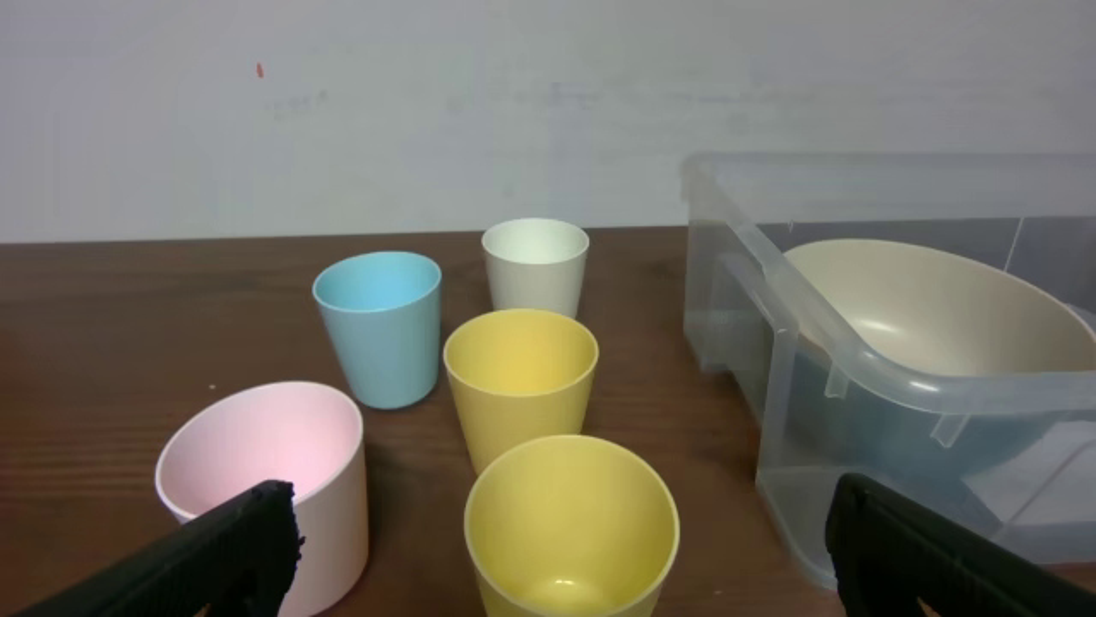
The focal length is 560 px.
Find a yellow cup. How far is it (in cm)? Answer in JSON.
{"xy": [519, 353], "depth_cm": 31.8}
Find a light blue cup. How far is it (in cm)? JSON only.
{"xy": [379, 290], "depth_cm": 36.5}
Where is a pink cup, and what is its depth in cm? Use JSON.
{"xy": [279, 431], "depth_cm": 25.9}
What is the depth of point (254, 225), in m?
0.576
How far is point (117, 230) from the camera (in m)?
0.565
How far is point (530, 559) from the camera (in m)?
0.243
